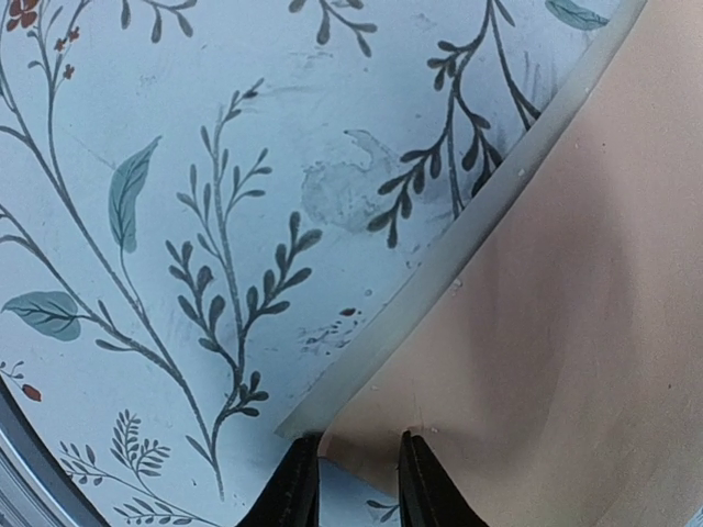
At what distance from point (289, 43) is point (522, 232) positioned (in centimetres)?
7.2

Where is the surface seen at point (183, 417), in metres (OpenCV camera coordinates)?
(-0.047, 0.043, 0.090)

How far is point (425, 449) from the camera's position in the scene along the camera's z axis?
3.33 inches

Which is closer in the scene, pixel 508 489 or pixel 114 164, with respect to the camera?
pixel 114 164

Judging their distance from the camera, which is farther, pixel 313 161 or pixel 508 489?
pixel 508 489

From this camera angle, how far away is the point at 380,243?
8.6 centimetres

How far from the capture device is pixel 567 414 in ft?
0.32

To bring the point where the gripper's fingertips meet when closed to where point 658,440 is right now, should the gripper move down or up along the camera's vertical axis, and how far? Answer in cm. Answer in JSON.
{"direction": "down", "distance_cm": 2.2}

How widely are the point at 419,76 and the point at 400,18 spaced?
0.02 metres

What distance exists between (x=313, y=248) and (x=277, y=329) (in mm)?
22

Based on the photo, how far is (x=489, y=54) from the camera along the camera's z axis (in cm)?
7.9

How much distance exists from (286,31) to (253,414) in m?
0.10

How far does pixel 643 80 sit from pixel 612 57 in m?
0.01

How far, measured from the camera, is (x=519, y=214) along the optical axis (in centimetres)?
8.6

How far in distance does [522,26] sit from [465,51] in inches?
0.78

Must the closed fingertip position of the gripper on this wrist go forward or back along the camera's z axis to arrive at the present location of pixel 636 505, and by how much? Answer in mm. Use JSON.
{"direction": "forward", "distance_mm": 22}

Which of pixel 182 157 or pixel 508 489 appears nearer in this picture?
pixel 182 157

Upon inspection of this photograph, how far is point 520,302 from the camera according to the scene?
3.53 inches

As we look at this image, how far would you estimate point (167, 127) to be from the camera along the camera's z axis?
0.08 meters

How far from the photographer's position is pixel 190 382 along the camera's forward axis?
0.290 feet

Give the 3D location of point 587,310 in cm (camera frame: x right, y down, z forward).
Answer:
(6.6, 1.4, 9.1)

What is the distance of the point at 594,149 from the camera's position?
3.32 inches

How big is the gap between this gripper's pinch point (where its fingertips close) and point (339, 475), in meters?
0.01

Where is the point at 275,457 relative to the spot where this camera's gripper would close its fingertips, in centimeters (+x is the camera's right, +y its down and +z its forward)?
(-2.3, 0.3, 0.1)

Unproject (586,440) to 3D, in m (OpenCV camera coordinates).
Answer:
(0.080, 0.061, 0.101)
